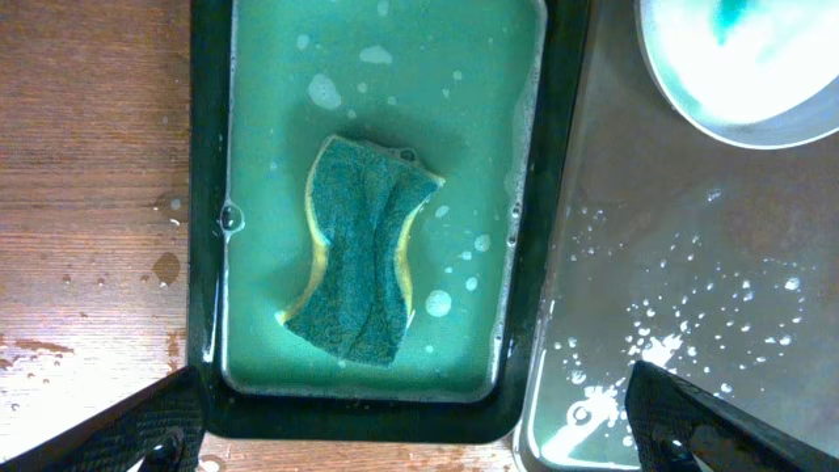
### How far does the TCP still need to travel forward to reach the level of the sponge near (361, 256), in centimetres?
~13 cm

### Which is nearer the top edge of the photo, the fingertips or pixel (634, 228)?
pixel (634, 228)

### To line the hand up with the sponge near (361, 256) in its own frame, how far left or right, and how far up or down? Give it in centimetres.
3 cm left / 4 cm down

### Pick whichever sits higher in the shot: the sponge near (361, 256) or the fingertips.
the sponge near (361, 256)

